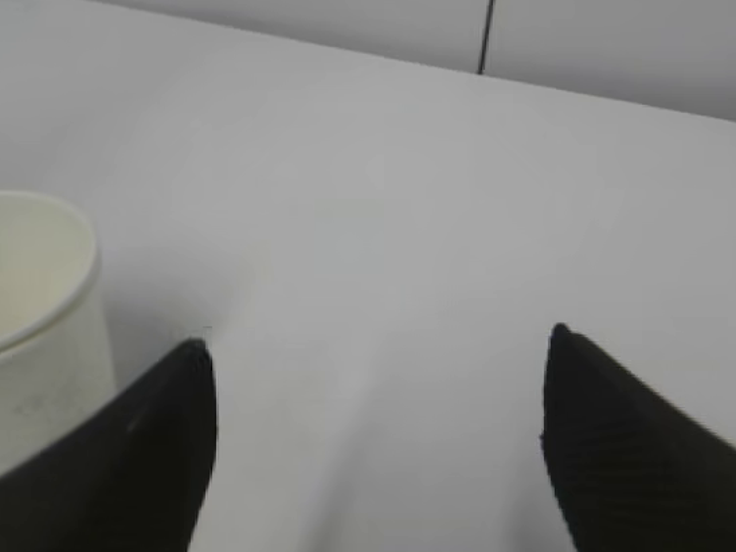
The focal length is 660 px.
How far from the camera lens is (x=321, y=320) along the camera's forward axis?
307 mm

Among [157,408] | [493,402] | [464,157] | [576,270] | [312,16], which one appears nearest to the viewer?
[157,408]

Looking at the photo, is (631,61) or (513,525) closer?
(513,525)

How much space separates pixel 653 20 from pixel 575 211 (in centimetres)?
17.1

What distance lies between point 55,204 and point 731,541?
0.213 metres

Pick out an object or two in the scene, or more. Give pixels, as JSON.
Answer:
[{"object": "cup", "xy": [15, 317]}]

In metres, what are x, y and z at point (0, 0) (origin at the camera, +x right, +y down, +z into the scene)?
(-0.308, -0.231, 0.554)

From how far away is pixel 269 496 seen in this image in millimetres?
245

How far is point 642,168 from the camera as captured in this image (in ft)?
1.339

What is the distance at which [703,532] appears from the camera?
2.90 inches

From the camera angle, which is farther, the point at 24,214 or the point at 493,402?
the point at 493,402

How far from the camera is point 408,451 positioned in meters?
0.259

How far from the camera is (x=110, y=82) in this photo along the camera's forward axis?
46.1 cm

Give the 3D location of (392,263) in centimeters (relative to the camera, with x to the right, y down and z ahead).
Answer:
(1.3, -0.6, 33.7)

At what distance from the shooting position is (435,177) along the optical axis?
39.3 cm

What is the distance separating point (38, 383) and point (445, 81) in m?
0.370

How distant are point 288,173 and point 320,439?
181 mm

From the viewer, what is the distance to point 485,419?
0.271 meters
